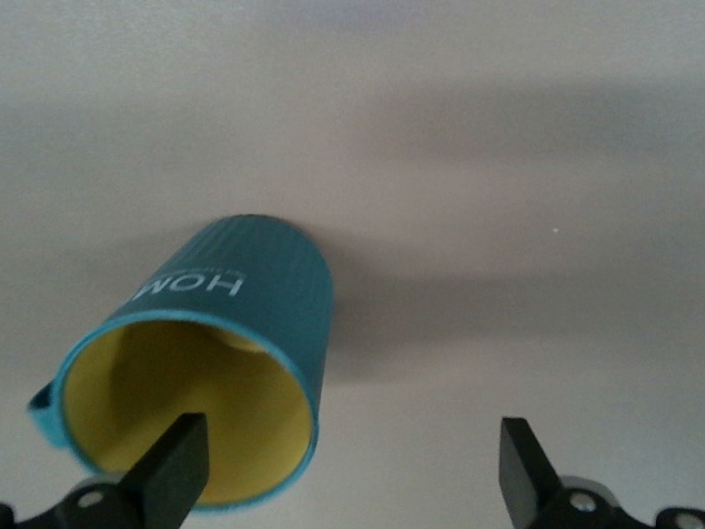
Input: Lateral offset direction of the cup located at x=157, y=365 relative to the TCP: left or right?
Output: With the gripper as reference, the cup located at x=157, y=365 sits to the left.
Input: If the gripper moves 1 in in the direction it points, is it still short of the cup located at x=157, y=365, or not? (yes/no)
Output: yes
